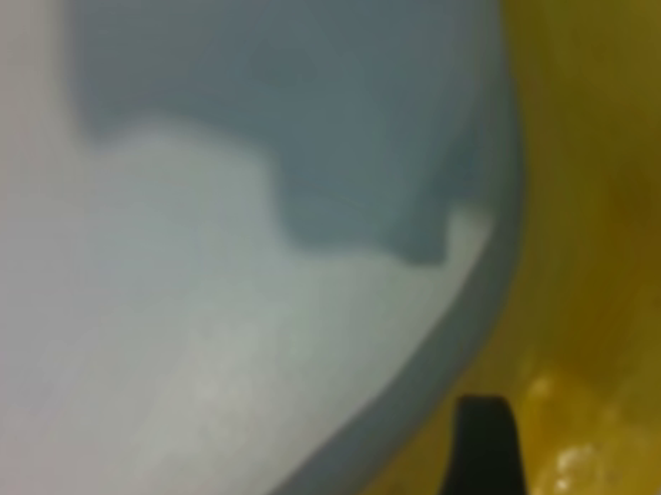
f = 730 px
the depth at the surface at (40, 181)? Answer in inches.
about 6.1 inches
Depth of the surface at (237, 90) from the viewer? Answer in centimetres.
about 15.5 centimetres
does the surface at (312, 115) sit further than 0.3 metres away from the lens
no
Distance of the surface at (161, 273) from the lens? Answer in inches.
about 6.3 inches
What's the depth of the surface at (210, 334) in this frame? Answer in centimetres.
about 16.4 centimetres
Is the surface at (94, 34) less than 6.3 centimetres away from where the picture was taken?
no
